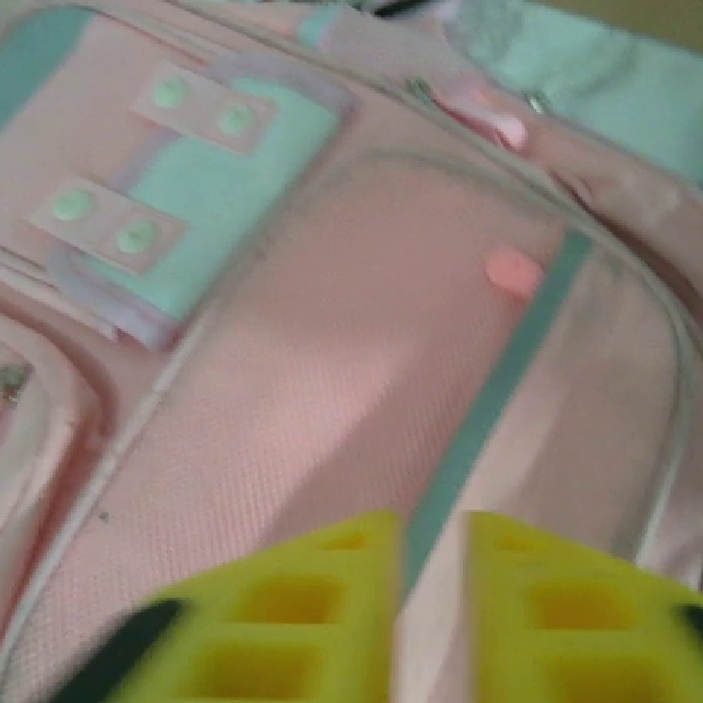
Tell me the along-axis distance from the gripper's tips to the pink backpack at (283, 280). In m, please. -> approximately 0.108 metres
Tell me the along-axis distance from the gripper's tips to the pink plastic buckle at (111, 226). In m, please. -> approximately 0.134 metres
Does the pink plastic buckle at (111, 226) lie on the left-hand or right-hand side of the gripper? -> left
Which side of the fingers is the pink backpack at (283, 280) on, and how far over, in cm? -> left: 4.9 centimetres
